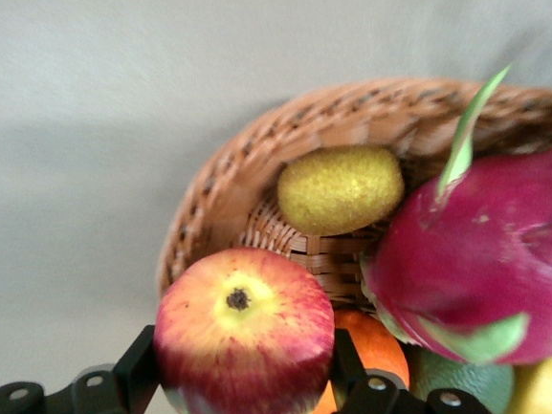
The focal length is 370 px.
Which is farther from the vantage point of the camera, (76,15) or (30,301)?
(30,301)

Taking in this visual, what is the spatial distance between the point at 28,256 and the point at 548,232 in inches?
12.82

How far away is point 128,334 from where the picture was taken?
0.962ft

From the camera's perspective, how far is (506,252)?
145mm

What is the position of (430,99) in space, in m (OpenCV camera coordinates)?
(0.072, -0.050, 0.175)

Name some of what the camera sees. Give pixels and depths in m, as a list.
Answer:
- small yellow-green fruit [341, 187]: 0.183 m
- apple [245, 339]: 0.117 m

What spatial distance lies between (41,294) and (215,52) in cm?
22.9

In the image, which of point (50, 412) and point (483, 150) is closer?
point (50, 412)

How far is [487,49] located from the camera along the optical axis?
22.4 centimetres

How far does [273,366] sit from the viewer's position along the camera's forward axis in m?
0.12

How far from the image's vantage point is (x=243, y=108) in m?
0.24

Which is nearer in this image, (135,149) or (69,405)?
(69,405)

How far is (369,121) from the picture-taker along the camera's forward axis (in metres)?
0.18

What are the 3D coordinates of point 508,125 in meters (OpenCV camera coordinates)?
(0.112, -0.039, 0.180)

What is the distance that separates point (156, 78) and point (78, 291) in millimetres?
174

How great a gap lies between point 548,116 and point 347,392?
0.505ft

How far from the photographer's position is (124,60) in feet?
0.78

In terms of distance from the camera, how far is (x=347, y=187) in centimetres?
18.3
